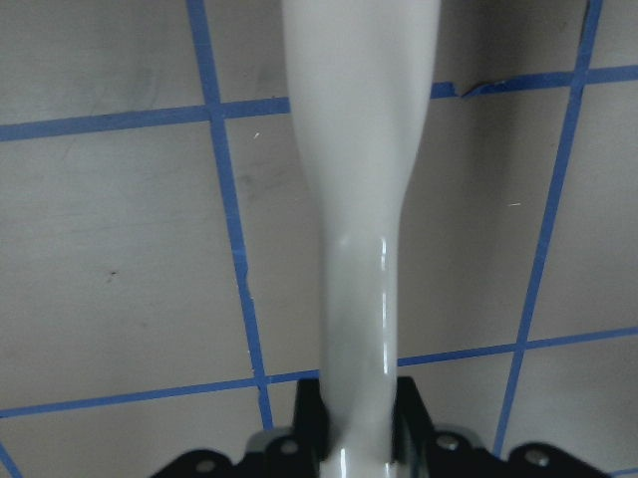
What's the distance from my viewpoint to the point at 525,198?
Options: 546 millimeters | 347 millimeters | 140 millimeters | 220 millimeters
347 millimeters
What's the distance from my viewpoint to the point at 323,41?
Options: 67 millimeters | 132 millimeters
132 millimeters
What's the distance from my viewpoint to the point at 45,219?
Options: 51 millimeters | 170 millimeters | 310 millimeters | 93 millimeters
310 millimeters
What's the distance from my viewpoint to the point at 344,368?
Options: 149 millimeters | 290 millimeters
149 millimeters
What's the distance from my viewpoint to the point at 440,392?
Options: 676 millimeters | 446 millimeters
446 millimeters
